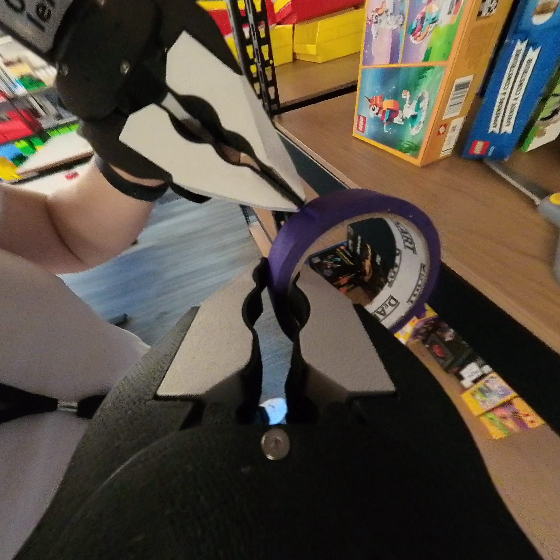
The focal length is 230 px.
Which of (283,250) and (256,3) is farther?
(256,3)

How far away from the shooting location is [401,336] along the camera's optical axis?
63.1 centimetres

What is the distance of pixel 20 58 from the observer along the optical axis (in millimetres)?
3797

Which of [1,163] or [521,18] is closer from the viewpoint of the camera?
[521,18]

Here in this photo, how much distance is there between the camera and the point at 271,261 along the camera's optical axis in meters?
0.12

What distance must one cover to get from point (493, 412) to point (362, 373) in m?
0.63

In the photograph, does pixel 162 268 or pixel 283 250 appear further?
pixel 162 268

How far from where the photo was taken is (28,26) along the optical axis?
114 millimetres

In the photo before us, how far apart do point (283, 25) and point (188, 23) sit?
3.811 feet

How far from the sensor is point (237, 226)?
2347 millimetres

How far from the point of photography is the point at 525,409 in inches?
16.06

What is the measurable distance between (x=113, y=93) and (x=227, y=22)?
4.849ft

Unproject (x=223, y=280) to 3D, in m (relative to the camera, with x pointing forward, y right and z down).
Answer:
(1.892, -0.454, 0.001)

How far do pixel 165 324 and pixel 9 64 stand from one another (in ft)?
18.20

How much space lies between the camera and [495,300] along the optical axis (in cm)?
16.3

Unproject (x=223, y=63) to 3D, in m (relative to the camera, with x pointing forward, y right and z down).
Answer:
(0.109, -0.026, -0.101)

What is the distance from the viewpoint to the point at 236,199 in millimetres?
115
